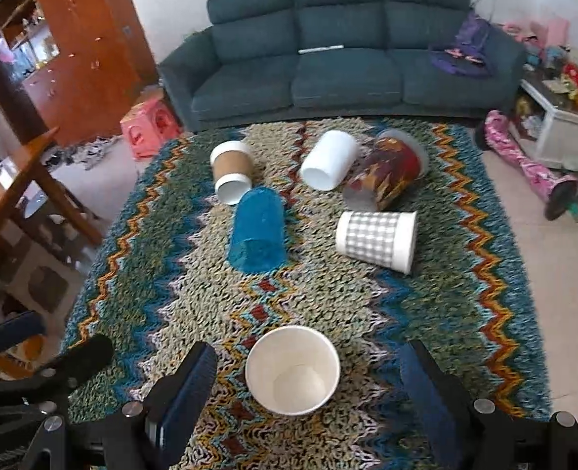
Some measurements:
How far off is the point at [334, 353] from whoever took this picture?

Close to 0.214 m.

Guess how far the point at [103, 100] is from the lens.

Roughly 2.035 m from the viewpoint.

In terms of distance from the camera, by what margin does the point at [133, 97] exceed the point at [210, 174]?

Depth difference is 1.423 m.

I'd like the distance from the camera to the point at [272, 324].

About 0.319 m from the camera.

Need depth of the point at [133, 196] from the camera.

The point at [133, 196] sits about 0.531 m away.

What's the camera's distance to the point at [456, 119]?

Roughly 1.393 m from the viewpoint.

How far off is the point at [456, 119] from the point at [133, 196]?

Close to 1.575 m.

